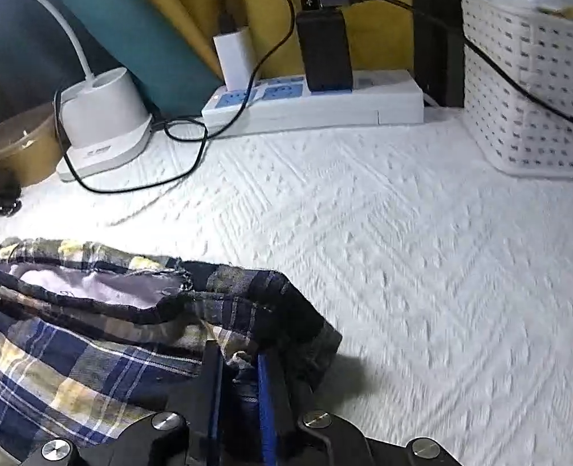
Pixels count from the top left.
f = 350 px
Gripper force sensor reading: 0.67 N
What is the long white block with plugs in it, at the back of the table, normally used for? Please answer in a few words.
Supplying power to several devices

In terms of distance to the camera, which is greater: point [328, 357] or point [161, 20]?
point [161, 20]

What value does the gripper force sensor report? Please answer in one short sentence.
The gripper force sensor reports 0.67 N.

camera to the open waist near [87, 284] distance pls
Give it in mm. Number only.
135

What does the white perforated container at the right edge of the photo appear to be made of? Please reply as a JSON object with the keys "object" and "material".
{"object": "white perforated container", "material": "plastic"}

Report the point-to-point distance between point [328, 357] and the open waist near [87, 284]. Give it in mm. Number only.
107

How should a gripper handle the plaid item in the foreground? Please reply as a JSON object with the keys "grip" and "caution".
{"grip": "pinch a fold of the fabric gently but firmly", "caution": "lift slowly so that the fabric does not snag or drag other objects"}

Length of the straight line joining point [127, 287] and point [438, 50] in mm? Number only.
294

